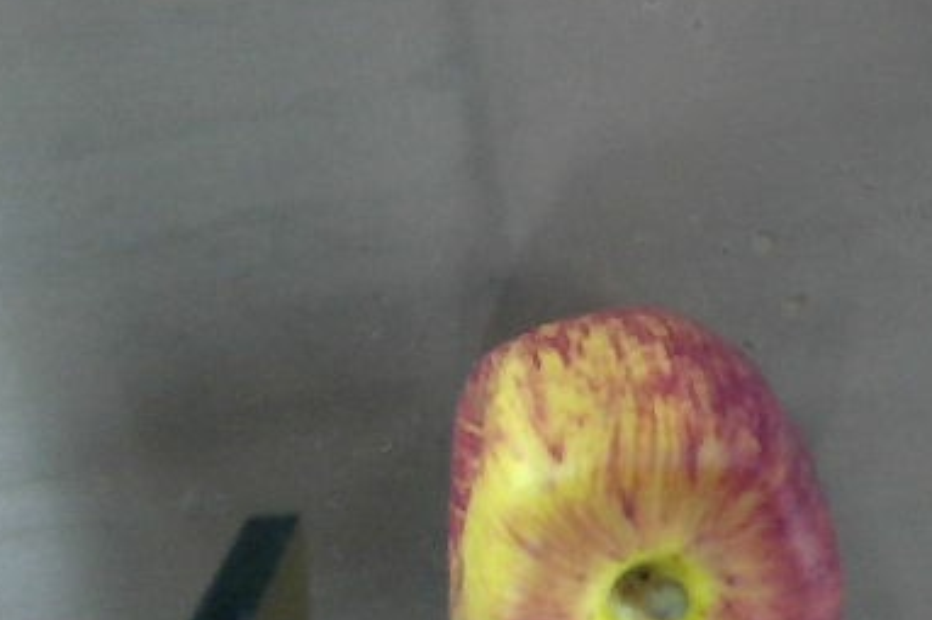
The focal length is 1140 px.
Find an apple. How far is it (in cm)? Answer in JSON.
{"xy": [643, 567], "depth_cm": 16.3}
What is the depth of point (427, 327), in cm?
21.6
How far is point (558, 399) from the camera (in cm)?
16.3
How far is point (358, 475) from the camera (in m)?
0.219
